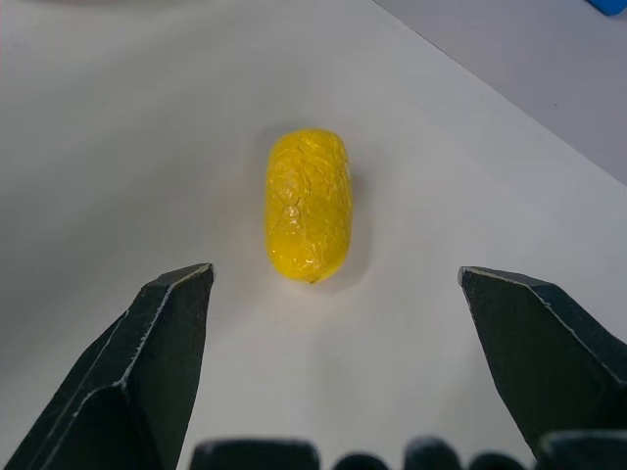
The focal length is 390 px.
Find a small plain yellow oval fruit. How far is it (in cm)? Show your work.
Pixel: (307, 205)
Endpoints: (305, 282), (312, 129)
Apparent size = sqrt((312 - 305)**2 + (282 - 129)**2) = 153 px
True size ~ 7.8 cm
Depth = focal length * true size / apparent size = 390 * 7.8 / 153 = 19.9 cm
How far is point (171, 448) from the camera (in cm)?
6.9
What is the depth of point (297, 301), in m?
0.201
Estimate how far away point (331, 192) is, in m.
0.186
